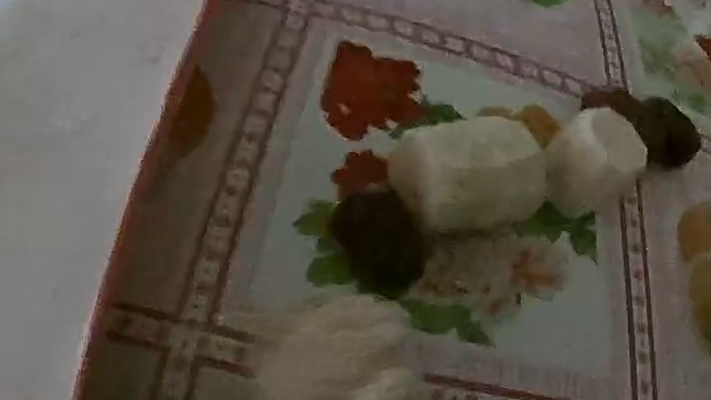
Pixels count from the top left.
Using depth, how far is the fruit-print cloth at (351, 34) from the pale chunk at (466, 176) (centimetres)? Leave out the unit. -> 7.7
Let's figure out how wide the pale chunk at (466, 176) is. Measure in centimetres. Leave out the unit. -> 2.7
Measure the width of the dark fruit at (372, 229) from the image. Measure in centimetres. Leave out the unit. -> 1.8
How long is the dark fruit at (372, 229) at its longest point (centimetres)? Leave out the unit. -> 2.6
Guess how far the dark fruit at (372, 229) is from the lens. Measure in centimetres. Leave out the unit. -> 13.9
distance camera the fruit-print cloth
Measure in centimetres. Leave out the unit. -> 18.6
